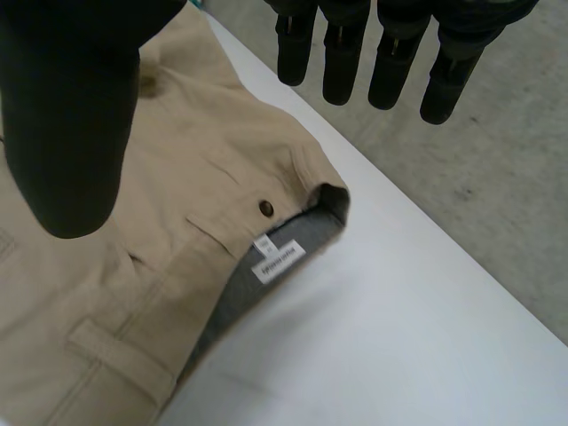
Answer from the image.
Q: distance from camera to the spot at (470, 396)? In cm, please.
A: 39.8 cm
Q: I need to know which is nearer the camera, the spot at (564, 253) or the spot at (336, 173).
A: the spot at (336, 173)
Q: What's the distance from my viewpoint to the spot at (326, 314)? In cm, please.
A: 39.0 cm
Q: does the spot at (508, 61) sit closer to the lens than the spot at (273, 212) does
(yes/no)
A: no
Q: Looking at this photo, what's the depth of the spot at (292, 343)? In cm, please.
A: 35.1 cm
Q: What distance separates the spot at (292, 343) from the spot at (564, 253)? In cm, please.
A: 44.8 cm
